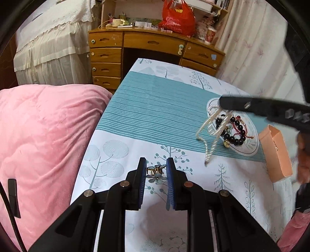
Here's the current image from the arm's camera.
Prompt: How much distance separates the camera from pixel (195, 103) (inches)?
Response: 11.4

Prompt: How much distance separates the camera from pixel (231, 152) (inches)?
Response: 8.6

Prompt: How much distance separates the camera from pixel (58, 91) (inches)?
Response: 16.3

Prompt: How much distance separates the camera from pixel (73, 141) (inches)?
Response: 12.8

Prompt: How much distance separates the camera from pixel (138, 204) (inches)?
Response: 2.5

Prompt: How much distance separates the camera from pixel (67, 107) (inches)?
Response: 14.4

